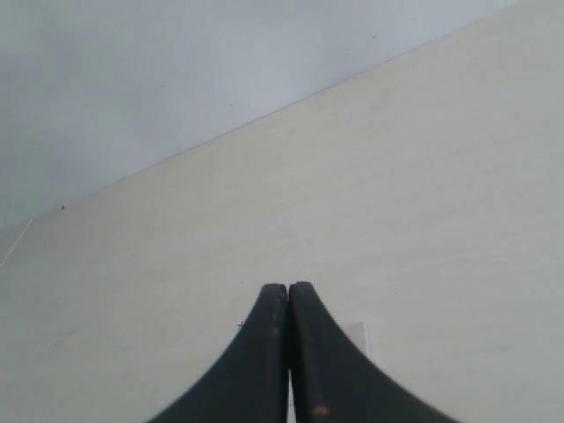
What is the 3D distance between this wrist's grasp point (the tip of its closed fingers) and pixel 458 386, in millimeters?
239

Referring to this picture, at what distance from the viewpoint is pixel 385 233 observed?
42.1 cm

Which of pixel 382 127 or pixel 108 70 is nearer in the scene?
pixel 382 127

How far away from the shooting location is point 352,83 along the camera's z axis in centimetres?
63.2

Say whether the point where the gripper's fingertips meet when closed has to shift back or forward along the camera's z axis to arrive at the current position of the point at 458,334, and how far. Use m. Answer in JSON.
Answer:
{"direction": "forward", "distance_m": 0.204}

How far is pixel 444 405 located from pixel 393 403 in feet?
0.91

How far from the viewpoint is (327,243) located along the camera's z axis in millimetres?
453

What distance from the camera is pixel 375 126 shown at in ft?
1.76

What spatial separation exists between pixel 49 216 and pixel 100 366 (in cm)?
52.1

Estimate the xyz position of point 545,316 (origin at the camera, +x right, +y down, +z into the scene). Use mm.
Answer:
(182, 84, 300)

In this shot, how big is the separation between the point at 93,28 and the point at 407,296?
1.840 feet

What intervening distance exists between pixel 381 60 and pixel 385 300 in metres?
0.38

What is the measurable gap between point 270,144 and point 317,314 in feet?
1.83

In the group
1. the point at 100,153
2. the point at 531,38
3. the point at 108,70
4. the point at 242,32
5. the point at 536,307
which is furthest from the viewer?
the point at 100,153

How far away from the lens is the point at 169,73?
67.4cm

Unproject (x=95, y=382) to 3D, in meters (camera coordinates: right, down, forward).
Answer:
(-0.214, 0.217, 0.507)

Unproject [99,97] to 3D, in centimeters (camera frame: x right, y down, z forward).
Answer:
(-30.1, -16.1, 72.6)

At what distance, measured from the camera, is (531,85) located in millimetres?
445

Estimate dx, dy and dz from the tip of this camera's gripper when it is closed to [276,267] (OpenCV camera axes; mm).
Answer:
(-6, 45, 349)

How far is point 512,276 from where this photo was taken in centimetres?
33.1

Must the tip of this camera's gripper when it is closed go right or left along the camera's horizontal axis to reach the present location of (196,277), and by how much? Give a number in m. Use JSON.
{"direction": "left", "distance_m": 0.105}

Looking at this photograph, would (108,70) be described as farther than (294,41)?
Yes

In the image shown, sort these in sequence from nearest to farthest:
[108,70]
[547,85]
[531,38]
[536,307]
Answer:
[536,307], [547,85], [531,38], [108,70]

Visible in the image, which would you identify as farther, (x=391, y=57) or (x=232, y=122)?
(x=232, y=122)

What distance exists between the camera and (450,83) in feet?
1.69

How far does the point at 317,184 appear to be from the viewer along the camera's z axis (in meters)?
0.52

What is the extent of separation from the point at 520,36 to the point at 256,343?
54.5 cm
